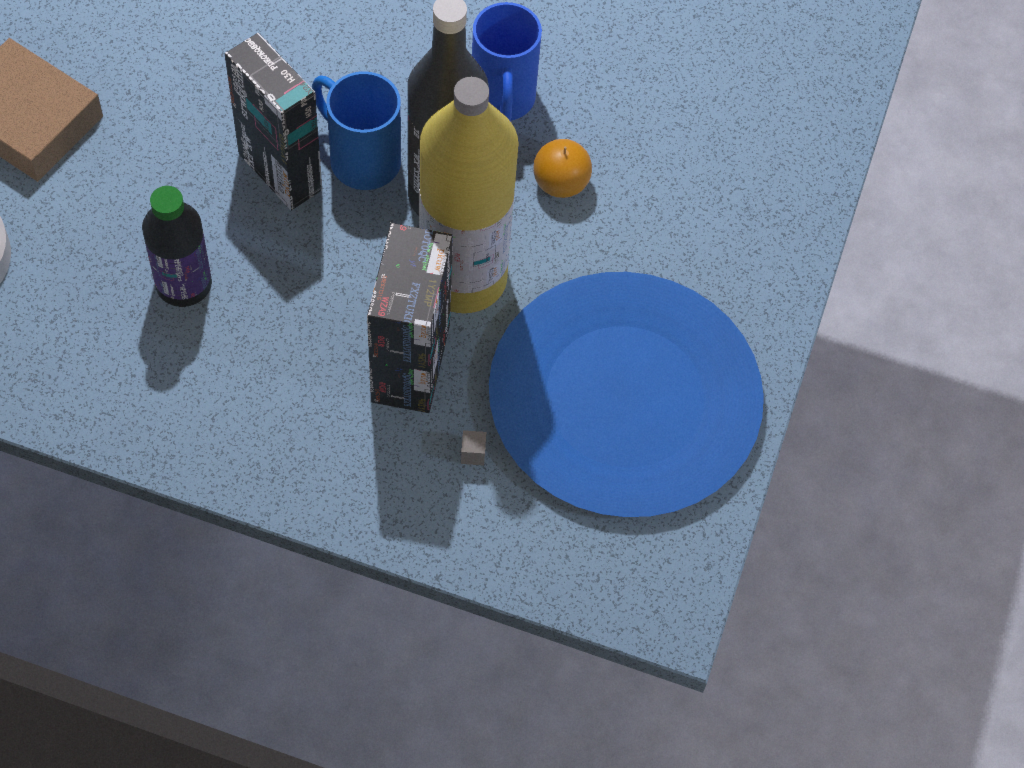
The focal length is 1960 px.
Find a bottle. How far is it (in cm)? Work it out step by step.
Location: (470, 191)
Endpoints: (420, 195), (513, 195)
Apparent span = 513 - 420 = 93 px
Physical span ≈ 8.5 cm
Distance from the camera = focal length * physical span / apparent span = 1960 * 8.5 / 93 = 179.1 cm
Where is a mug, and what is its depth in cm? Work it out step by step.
Location: (362, 110)
Endpoints: (351, 73), (378, 187)
Apparent span = sqrt((378 - 351)^2 + (187 - 73)^2) = 117 px
Physical span ≈ 11.9 cm
Distance from the camera = focal length * physical span / apparent span = 1960 * 11.9 / 117 = 199.4 cm
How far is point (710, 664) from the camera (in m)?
1.781
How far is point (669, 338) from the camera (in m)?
1.930
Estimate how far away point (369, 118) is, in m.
2.006
